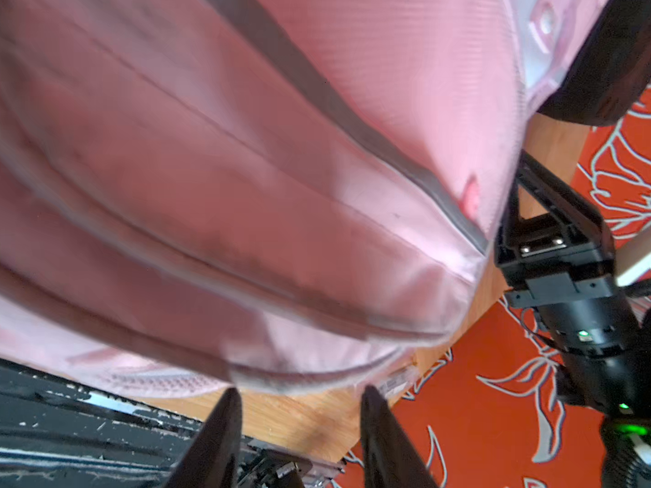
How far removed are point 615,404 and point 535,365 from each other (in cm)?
59.8

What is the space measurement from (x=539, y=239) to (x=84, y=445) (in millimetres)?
401

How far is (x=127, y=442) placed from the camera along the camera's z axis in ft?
0.922

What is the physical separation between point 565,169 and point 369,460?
688 mm

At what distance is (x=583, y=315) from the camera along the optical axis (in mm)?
246

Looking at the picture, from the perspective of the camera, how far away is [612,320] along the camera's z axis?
0.801ft

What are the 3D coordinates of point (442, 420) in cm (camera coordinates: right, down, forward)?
(27.3, 39.2, 77.9)

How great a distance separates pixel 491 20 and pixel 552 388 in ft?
2.782

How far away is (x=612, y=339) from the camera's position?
0.249m

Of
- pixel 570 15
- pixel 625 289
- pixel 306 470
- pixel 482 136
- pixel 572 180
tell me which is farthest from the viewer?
pixel 572 180

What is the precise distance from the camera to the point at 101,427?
0.830 ft

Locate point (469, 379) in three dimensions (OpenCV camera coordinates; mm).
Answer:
(350, 309, 805)

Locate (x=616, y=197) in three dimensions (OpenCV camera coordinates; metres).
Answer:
(0.565, -0.086, 0.648)

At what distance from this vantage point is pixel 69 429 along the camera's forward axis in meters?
0.234

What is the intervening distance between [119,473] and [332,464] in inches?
20.86

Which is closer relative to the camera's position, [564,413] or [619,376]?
[619,376]

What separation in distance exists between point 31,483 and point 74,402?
0.262 ft

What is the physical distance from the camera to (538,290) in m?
0.247

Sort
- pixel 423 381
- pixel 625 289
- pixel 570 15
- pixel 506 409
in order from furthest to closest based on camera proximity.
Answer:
pixel 423 381 → pixel 506 409 → pixel 625 289 → pixel 570 15

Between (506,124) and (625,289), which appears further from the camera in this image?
(625,289)

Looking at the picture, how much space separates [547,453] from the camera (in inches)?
27.36

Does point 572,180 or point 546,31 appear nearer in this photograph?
point 546,31

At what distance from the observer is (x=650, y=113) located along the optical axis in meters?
0.515
